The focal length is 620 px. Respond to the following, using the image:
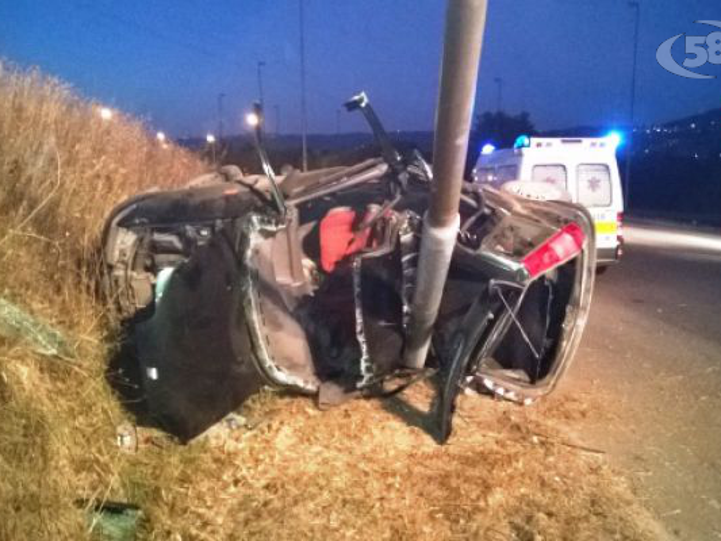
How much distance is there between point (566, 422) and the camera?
4213 millimetres

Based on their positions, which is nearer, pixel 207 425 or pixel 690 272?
pixel 207 425

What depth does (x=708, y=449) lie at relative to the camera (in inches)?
155

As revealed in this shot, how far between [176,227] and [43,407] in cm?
136

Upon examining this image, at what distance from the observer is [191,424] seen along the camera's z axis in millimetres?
3236

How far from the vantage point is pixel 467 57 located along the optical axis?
2.32 meters

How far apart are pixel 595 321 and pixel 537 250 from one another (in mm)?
4073

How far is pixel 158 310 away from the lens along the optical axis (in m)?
3.32

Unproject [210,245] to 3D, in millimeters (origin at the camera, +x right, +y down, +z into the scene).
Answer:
(-844, -141, 3454)

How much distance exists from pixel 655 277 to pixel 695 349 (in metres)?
4.24

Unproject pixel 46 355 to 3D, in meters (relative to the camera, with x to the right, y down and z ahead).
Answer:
(-1.67, 0.45, 3.24)

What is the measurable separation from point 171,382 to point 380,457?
1.27 meters

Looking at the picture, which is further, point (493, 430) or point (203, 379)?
point (493, 430)

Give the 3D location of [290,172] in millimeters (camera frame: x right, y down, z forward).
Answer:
(-490, -683, 4291)

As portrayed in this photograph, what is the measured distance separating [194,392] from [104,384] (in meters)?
0.60

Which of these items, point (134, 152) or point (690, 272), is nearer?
point (134, 152)

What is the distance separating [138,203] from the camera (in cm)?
417

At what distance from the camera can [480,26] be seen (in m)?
2.25

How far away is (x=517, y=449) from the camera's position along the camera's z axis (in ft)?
12.3

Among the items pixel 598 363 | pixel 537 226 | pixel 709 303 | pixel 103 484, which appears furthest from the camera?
pixel 709 303

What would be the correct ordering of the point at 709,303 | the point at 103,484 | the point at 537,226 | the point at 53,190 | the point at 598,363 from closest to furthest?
1. the point at 103,484
2. the point at 537,226
3. the point at 53,190
4. the point at 598,363
5. the point at 709,303

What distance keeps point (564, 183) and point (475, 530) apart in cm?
726

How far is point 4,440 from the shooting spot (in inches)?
104
